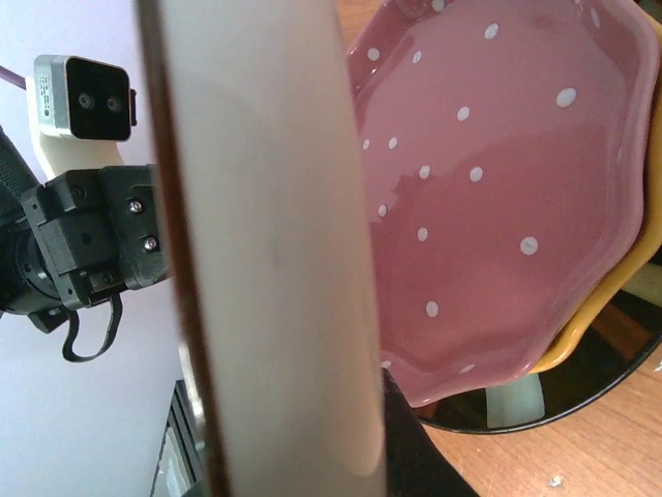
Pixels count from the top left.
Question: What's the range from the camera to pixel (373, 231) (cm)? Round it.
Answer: 21 cm

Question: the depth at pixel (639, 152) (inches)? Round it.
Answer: 4 in

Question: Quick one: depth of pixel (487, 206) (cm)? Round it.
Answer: 16 cm

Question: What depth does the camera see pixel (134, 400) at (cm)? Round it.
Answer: 59 cm

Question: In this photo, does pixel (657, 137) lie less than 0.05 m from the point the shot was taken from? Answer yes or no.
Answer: no

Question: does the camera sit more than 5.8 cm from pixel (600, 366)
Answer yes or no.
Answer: yes

